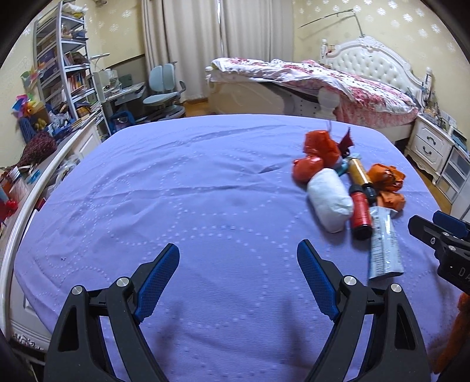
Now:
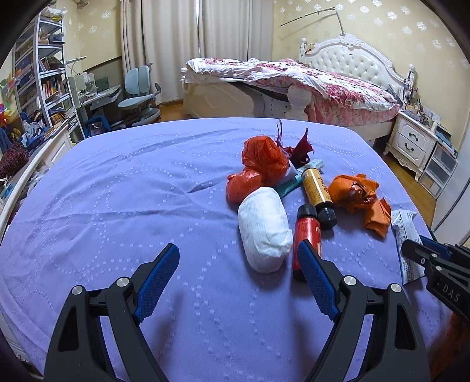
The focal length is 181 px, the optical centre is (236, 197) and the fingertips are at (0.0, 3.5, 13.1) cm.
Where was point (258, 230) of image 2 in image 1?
[331, 196]
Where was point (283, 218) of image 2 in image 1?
[345, 189]
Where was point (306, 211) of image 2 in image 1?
[355, 188]
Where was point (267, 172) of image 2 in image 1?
[325, 159]
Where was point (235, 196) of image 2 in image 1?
[303, 176]
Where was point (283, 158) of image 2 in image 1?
[337, 148]
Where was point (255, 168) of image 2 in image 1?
[317, 155]
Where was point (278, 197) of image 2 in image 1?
[337, 176]
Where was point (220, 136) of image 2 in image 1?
[271, 130]
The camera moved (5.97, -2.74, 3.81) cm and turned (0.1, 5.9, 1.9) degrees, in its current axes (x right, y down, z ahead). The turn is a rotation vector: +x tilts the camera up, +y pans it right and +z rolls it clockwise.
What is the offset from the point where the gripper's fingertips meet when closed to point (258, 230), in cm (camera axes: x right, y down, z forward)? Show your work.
In image 1: (331, 196)
Lens distortion: too large to triangulate
Depth by eye ~ 13.0 cm
Right of the camera = (x - centre x) * depth / focal length = (258 - 236) * 13.0 / 181 = 1.6 cm
Down from the camera = (y - centre y) * depth / focal length = (230 - 197) * 13.0 / 181 = 2.4 cm
Offset = (right, down, depth) - fingertips = (1.6, 2.4, 13.0) - (0.0, 3.5, 13.1) = (1.6, -1.1, -0.1) cm
Would closing now pinch that exact spot? maybe
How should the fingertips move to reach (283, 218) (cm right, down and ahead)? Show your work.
In image 1: (345, 189)
Lens distortion: too large to triangulate
Depth by eye ~ 13.8 cm
Right of the camera = (x - centre x) * depth / focal length = (283 - 236) * 13.8 / 181 = 3.6 cm
Down from the camera = (y - centre y) * depth / focal length = (218 - 197) * 13.8 / 181 = 1.6 cm
Offset = (right, down, depth) - fingertips = (3.6, 1.6, 13.8) - (0.0, 3.5, 13.1) = (3.6, -1.9, 0.7) cm
Would closing now pinch that exact spot? maybe
